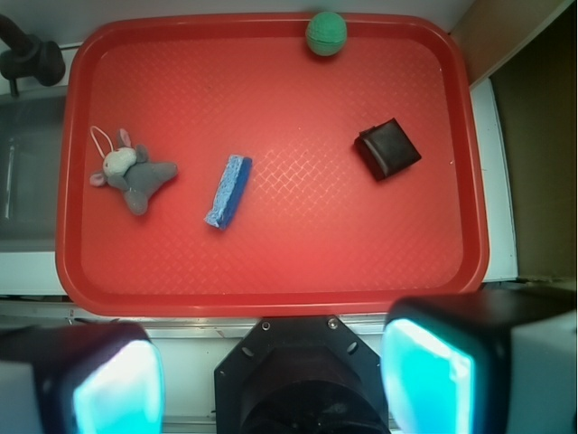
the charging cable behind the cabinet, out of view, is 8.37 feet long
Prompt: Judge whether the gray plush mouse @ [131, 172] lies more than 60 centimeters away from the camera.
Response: no

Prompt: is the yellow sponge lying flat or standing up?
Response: the sponge is blue, not yellow

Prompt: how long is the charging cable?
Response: the charging cable is 8.37 feet long.

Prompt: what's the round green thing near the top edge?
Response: a small green ball

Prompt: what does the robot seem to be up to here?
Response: probably picking up small items

